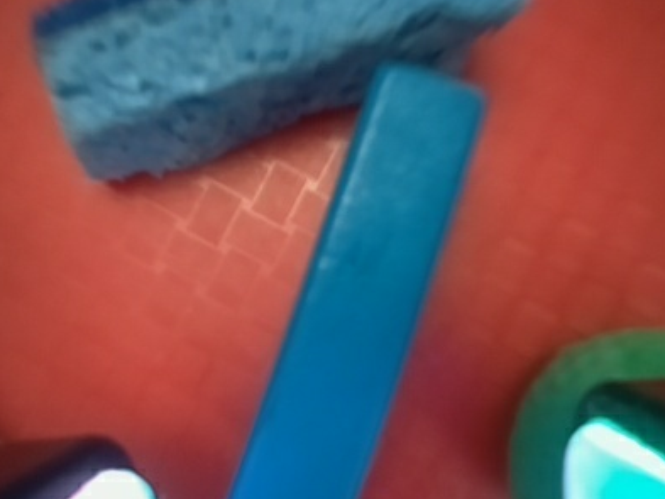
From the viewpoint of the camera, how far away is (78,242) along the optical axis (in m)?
0.108

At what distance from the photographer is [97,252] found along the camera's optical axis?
107 mm

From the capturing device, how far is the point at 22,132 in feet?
0.359

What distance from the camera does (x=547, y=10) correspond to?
0.113 metres

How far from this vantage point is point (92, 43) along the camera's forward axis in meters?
0.089

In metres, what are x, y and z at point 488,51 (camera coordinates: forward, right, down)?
(0.112, 0.031, -0.040)

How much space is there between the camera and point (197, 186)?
0.358 feet

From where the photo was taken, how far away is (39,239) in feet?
0.354

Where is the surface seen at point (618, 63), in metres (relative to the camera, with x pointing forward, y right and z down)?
(0.112, 0.059, -0.039)

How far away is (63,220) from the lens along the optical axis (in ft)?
0.355

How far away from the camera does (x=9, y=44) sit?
0.363 ft

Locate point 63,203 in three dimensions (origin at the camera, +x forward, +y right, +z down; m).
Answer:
(0.108, -0.052, -0.009)
